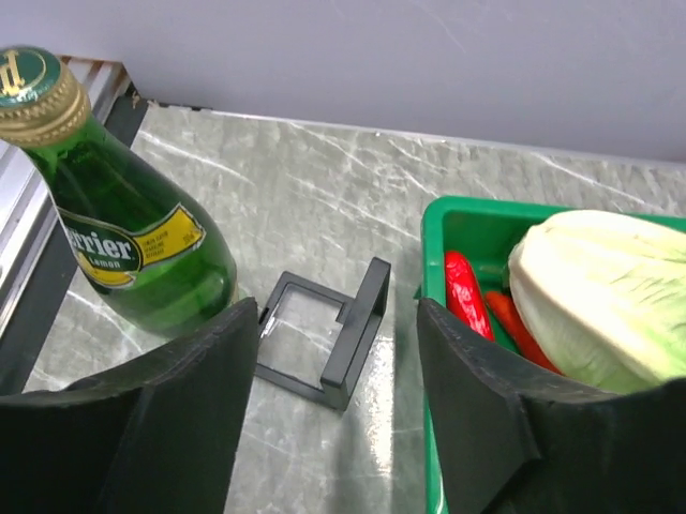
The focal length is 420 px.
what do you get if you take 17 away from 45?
45 minus 17 is 28.
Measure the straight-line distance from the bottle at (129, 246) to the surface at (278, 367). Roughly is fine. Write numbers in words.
thirteen centimetres
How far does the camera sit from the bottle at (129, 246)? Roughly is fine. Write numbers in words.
seventeen centimetres
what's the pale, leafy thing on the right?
a cabbage, it looks like
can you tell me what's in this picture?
a gripper is reaching over a grey marbled surface with a green glass bottle, a small dark frame-like object, and a green bin holding vegetables.
